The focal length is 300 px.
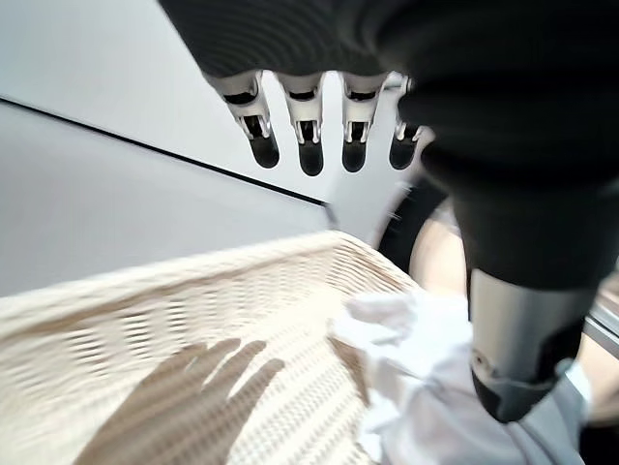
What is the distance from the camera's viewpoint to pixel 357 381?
0.951ft

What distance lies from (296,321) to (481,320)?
0.263 m

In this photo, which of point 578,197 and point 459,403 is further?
point 459,403

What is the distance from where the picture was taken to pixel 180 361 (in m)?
0.248

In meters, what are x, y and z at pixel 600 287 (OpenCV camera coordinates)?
(0.058, 0.008, 0.062)

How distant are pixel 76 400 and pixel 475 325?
265 mm

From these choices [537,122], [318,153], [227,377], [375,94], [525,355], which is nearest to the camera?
[537,122]

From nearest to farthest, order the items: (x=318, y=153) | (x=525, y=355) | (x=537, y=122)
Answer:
(x=537, y=122) < (x=525, y=355) < (x=318, y=153)

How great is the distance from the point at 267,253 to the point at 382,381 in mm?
159

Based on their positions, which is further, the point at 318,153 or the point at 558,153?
the point at 318,153

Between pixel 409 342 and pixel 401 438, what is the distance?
0.074m

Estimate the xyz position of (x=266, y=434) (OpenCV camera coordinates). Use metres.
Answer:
(-0.038, 0.142, 0.234)

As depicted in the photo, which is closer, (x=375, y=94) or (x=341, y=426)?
(x=375, y=94)

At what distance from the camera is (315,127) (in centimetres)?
16.8

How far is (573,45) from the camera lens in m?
0.040

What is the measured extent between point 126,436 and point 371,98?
0.259 m

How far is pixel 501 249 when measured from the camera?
0.204ft

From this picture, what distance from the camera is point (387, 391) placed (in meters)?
0.258

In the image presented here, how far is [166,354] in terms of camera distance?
9.89 inches

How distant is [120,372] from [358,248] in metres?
0.266

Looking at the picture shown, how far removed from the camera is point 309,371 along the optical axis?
0.285 meters

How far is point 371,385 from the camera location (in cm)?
27.3

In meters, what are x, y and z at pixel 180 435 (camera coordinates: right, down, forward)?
(-0.096, 0.131, 0.215)
